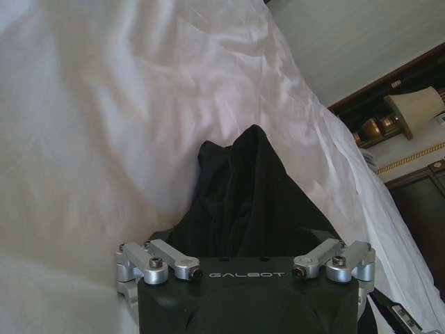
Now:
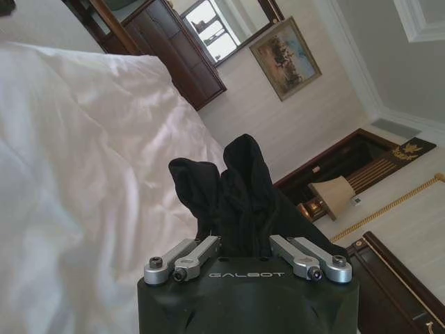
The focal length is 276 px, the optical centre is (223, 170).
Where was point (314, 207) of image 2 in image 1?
[388, 124]
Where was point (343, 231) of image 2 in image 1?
[419, 152]
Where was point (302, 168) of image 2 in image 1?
[378, 82]
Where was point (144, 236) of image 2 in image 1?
[179, 41]
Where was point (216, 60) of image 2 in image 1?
out of view
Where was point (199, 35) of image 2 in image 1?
out of view
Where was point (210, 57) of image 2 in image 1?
out of view
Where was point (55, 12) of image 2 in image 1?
out of view
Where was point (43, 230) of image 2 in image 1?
out of view
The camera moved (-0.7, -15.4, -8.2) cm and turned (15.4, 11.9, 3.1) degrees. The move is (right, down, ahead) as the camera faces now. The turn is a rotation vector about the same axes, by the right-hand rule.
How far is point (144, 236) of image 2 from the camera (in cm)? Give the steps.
In image 1: (179, 41)
Lens distortion: small
With the camera's turn undone = (179, 41) rotated by (-15.4, -11.9, -3.1) degrees = (118, 123)
Disparity in y = 123 - 236 = -113 px
Pixels from centre = 123 - 170 = -47 px
Depth = (focal length * move down - pixels from centre * move ahead) / disparity = (276 * (-15.4) - (-47) * (-8.2)) / (-113) = (-4250.4 - 385.4) / (-113) = -4635.8 / (-113) = 41.0 cm
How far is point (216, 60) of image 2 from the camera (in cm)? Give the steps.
In image 1: out of view, so can't triangulate
Depth by eye ≈ 330.7 cm
